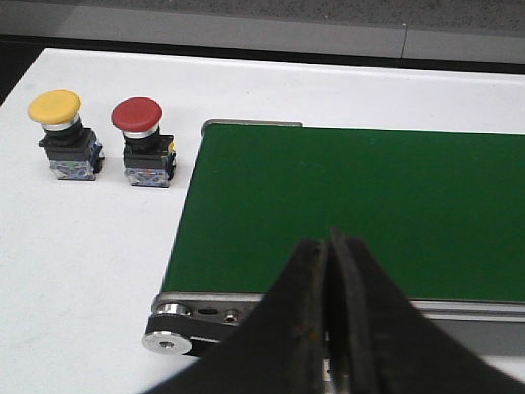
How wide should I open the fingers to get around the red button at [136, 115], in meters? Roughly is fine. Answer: 0.04 meters
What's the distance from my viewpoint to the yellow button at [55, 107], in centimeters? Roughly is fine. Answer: 40 centimeters
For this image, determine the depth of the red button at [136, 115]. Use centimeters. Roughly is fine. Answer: 40 centimeters
